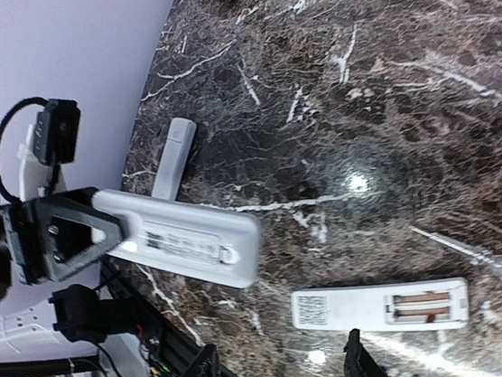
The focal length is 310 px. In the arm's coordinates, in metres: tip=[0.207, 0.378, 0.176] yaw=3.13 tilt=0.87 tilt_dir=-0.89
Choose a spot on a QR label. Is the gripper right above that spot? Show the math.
QR label: pixel (311, 306)
Spot straight below the gripper: (402, 298)
Offset right in the picture ≈ -0.080 m
Offset up in the picture ≈ -0.011 m
Picture right, in the arm's axes = (cos(yaw), sin(yaw)) = (cos(3.13), sin(3.13)) = (-1.000, 0.012)
Picture up, in the arm's axes = (-sin(yaw), cos(yaw)) = (-0.012, -1.000)
Move = offset right × picture right + offset up × picture up = -0.080 × (-1.000, 0.012) + (-0.011) × (-0.012, -1.000) = (0.080, 0.010) m
New position = tip + move = (0.207, 0.378) + (0.080, 0.010) = (0.287, 0.388) m
Length of the move = √(0.080² + 0.010²) = 0.081 m
Lined up (within 0.02 m)? 0.081 ≥ 0.02, so no
